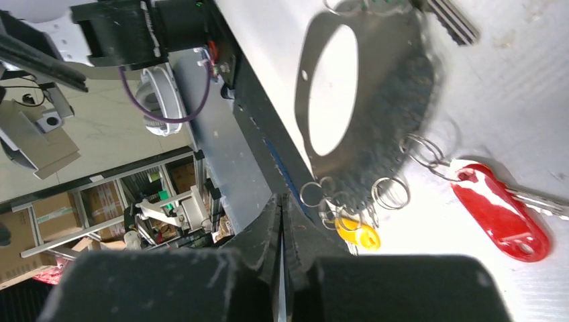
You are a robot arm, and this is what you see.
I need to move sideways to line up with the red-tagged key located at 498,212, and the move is 0.10m to the right.
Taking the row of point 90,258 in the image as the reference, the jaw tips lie above it.
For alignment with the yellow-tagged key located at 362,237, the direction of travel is right.
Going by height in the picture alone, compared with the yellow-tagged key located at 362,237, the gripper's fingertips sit higher.
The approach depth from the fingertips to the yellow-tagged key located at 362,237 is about 0.02m.
